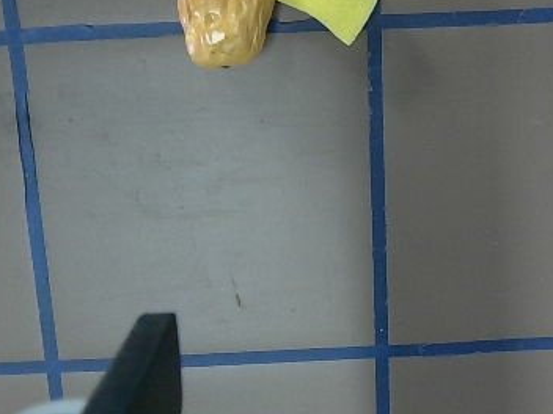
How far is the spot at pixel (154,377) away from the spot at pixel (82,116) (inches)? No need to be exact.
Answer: ~16 inches.
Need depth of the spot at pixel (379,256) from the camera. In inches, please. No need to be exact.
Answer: ~20 inches.
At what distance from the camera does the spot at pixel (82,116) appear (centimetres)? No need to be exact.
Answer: ~50 centimetres.
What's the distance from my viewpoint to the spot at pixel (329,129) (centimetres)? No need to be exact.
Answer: ~49 centimetres.
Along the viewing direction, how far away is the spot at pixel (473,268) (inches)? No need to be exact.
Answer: ~20 inches.
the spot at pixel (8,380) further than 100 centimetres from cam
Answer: No.
